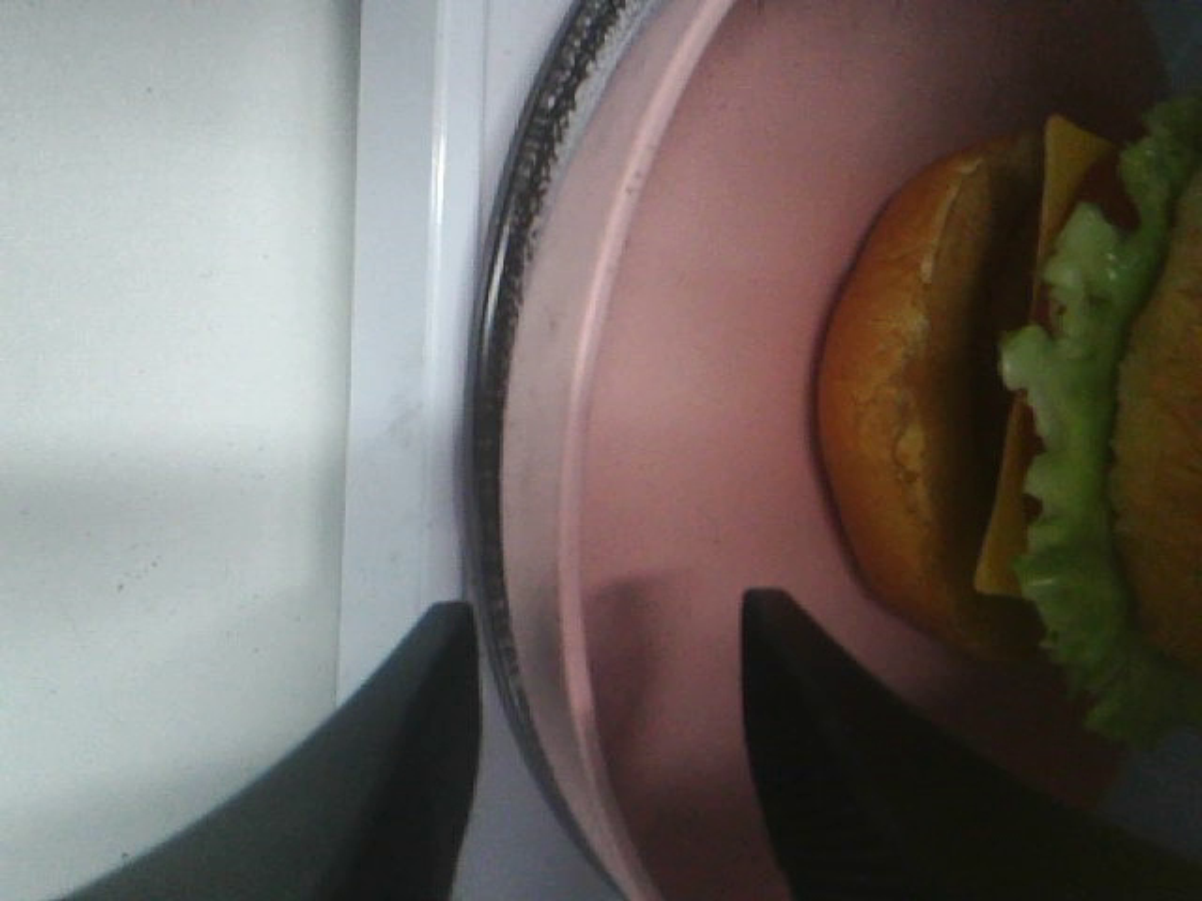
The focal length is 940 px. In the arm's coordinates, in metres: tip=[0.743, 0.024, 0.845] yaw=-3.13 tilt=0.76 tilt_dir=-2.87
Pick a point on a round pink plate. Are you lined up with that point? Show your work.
Round pink plate: pixel (714, 282)
Going straight down, the gripper lands at: (330, 532)
Gap right in the picture ≈ 0.046 m
Gap up in the picture ≈ 0.046 m
Picture right, in the arm's axes = (cos(yaw), sin(yaw)) = (cos(-3.13), sin(-3.13)) = (-1.000, -0.012)
Picture up, in the arm's axes = (-sin(yaw), cos(yaw)) = (0.012, -1.000)
Move = gap right · picture right + gap up · picture up = 0.046 · (-1.000, -0.012) + 0.046 · (0.012, -1.000) = (-0.045, -0.047) m
Goal = tip + move = (0.743, 0.024) + (-0.045, -0.047) = (0.698, -0.023) m
Length of the move = √((-0.045)² + (-0.047)²) = 0.065 m
Lined up (within 0.02 m)? 0.065 ≥ 0.02, so no
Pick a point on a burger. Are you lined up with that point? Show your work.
Burger: pixel (940, 432)
Going straight down, the gripper lands at: (330, 532)
Gap right in the picture ≈ 0.071 m
Gap up in the picture ≈ 0.021 m
Picture right, in the arm's axes = (cos(yaw), sin(yaw)) = (cos(-3.13), sin(-3.13)) = (-1.000, -0.012)
Picture up, in the arm's axes = (-sin(yaw), cos(yaw)) = (0.012, -1.000)
Move = gap right · picture right + gap up · picture up = 0.071 · (-1.000, -0.012) + 0.021 · (0.012, -1.000) = (-0.071, -0.022) m
Goal = tip + move = (0.743, 0.024) + (-0.071, -0.022) = (0.672, 0.002) m
Length of the move = √((-0.071)² + (-0.022)²) = 0.074 m
Lined up (within 0.02 m)? 0.074 ≥ 0.02, so no
